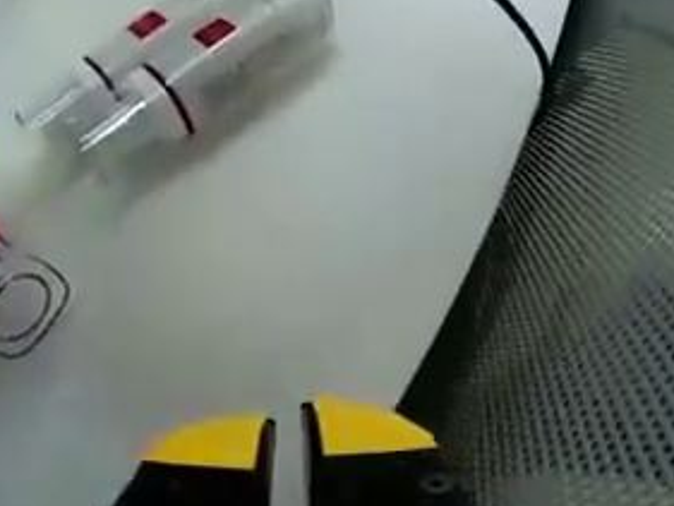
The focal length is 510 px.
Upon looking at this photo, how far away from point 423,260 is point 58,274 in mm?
136

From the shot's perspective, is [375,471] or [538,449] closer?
[375,471]

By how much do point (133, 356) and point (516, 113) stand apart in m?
0.17

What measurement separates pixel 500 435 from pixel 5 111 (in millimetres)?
267

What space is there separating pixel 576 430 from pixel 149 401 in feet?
0.43

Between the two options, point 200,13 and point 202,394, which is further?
point 200,13

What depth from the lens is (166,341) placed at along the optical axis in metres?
0.16

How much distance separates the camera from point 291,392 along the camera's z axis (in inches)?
6.04

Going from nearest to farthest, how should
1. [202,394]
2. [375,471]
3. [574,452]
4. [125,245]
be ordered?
[375,471] → [574,452] → [202,394] → [125,245]

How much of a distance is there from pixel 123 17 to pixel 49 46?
0.158 feet

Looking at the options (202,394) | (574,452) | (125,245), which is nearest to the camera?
(574,452)

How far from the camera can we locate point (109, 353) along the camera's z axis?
16.0 centimetres

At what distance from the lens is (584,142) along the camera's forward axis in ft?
0.60

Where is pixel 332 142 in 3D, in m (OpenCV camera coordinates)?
(-0.002, -0.043, 0.193)

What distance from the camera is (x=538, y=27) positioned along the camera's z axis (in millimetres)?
215

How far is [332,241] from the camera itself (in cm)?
17.5

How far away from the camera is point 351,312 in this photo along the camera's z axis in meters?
0.16

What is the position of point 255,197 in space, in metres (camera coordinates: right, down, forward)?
(-0.030, -0.020, 0.185)

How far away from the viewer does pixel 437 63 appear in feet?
0.68

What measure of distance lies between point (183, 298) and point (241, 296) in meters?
0.02

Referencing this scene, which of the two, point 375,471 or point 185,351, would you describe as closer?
point 375,471

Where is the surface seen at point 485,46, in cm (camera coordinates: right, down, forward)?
(7.0, -9.2, 21.1)

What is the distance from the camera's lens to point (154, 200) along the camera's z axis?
18.7 cm
